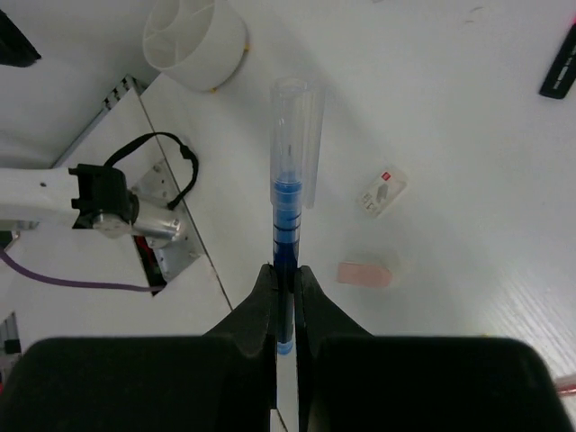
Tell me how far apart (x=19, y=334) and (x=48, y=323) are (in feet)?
0.339

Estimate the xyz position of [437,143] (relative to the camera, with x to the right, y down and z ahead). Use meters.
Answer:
(0.167, -0.090, 0.411)

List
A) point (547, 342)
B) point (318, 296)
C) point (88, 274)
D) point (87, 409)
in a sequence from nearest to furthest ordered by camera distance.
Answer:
point (87, 409) → point (318, 296) → point (547, 342) → point (88, 274)

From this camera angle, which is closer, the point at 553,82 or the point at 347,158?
the point at 553,82

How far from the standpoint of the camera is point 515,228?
0.361 meters

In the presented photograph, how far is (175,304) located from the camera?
552 millimetres

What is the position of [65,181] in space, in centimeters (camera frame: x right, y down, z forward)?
(-28.1, -4.8, 42.9)

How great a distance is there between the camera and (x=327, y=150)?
47.8cm

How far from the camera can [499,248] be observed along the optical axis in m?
0.365

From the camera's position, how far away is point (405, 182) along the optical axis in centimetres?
42.1

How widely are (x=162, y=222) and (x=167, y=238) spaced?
0.093 feet

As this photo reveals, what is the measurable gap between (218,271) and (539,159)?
0.427m

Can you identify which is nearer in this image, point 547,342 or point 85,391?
point 85,391

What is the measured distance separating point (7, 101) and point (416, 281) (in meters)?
0.808

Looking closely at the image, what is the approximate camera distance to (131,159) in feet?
2.179

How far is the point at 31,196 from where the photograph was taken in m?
0.401

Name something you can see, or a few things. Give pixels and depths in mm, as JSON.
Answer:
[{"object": "white tub", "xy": [196, 40], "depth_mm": 525}, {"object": "thin blue pen", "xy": [288, 207], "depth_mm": 116}]

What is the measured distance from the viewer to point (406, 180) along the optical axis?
0.421 m
